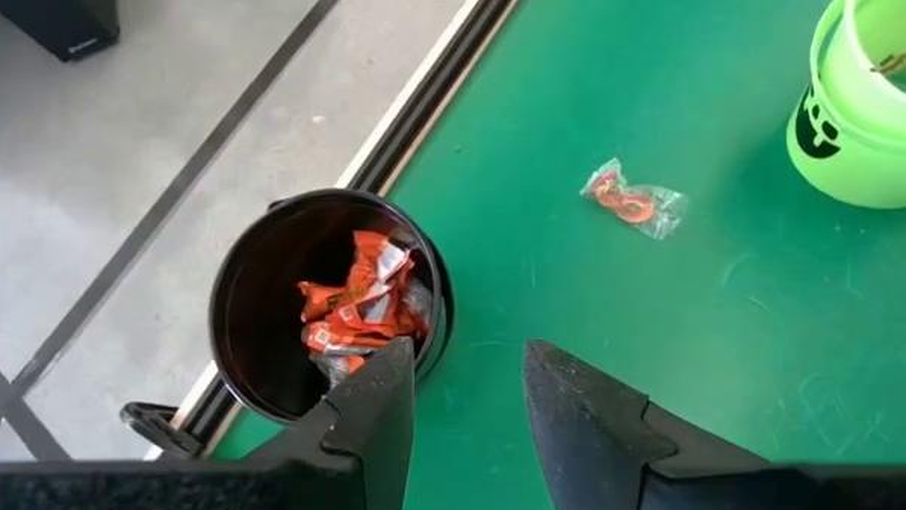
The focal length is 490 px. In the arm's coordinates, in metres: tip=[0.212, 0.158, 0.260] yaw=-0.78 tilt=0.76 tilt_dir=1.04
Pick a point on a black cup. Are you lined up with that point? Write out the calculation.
Black cup: pixel (333, 300)
Spot straight below the gripper: (527, 435)
Offset right in the image ≈ -0.133 m
Offset up in the image ≈ 0.096 m
Image right, in the arm's axes = (cos(yaw), sin(yaw)) = (cos(-0.78), sin(-0.78)) = (0.711, -0.703)
Image up, in the arm's axes = (-sin(yaw), cos(yaw)) = (0.703, 0.711)
Move = offset right * image right + offset up * image up = -0.133 * (0.711, -0.703) + 0.096 * (0.703, 0.711) = (-0.027, 0.162) m
Goal = tip + move = (0.212, 0.158) + (-0.027, 0.162) = (0.185, 0.320) m
Distance to move = sqrt((-0.027)^2 + 0.162^2) = 0.164 m
Lined up (within 0.02 m)? 0.164 >= 0.02, so no
